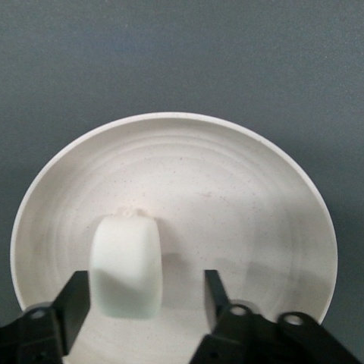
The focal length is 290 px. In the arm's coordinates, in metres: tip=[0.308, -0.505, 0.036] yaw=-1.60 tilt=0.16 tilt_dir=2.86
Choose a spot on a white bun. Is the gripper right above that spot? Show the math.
White bun: pixel (126, 265)
Spot straight below the gripper: (147, 296)
Gap right in the picture ≈ -0.009 m
Gap up in the picture ≈ 0.023 m
Picture right, in the arm's axes = (cos(yaw), sin(yaw)) = (cos(-1.60), sin(-1.60)) = (-0.029, -1.000)
Picture up, in the arm's axes = (-sin(yaw), cos(yaw)) = (1.000, -0.029)
Move = gap right × picture right + gap up × picture up = -0.009 × (-0.029, -1.000) + 0.023 × (1.000, -0.029) = (0.023, 0.008) m
New position = tip + move = (0.308, -0.505) + (0.023, 0.008) = (0.331, -0.497) m
Length of the move = √(0.023² + 0.008²) = 0.024 m
Lined up (within 0.02 m)? 0.024 ≥ 0.02, so no
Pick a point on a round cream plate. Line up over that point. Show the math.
Round cream plate: pixel (239, 197)
Spot straight below the gripper: (147, 296)
Gap right in the picture ≈ 0.057 m
Gap up in the picture ≈ 0.046 m
Picture right, in the arm's axes = (cos(yaw), sin(yaw)) = (cos(-1.60), sin(-1.60)) = (-0.029, -1.000)
Picture up, in the arm's axes = (-sin(yaw), cos(yaw)) = (1.000, -0.029)
Move = gap right × picture right + gap up × picture up = 0.057 × (-0.029, -1.000) + 0.046 × (1.000, -0.029) = (0.044, -0.058) m
New position = tip + move = (0.308, -0.505) + (0.044, -0.058) = (0.352, -0.563) m
Length of the move = √(0.044² + (-0.058)²) = 0.073 m
Lined up before the move (within 0.02 m)? 0.073 ≥ 0.02, so no
